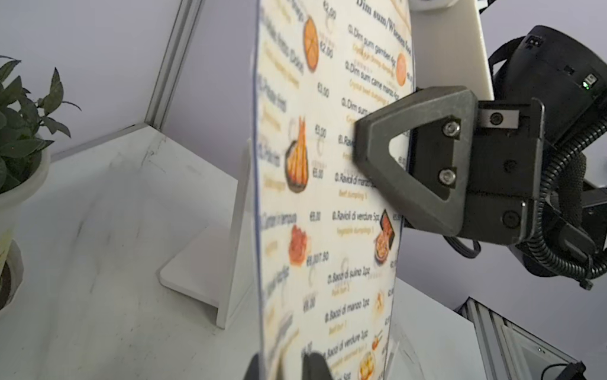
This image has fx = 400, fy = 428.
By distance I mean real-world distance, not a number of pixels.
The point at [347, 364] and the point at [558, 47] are 21.7 centimetres apart.
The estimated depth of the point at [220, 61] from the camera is 77.0 centimetres.
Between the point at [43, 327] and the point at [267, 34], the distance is 41.2 centimetres.
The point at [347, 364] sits 15.9 centimetres from the camera.
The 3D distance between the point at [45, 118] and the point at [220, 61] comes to 48.1 centimetres.
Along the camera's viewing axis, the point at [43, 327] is 38.8 centimetres out.
